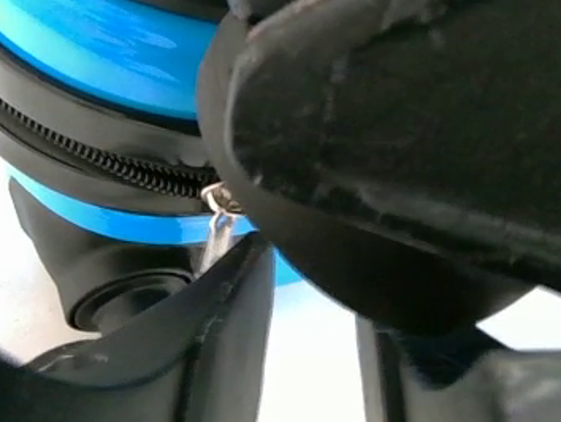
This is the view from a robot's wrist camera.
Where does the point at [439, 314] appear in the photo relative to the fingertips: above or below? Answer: below
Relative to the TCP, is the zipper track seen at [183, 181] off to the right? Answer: no
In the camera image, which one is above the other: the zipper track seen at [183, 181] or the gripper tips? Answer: the zipper track seen at [183, 181]
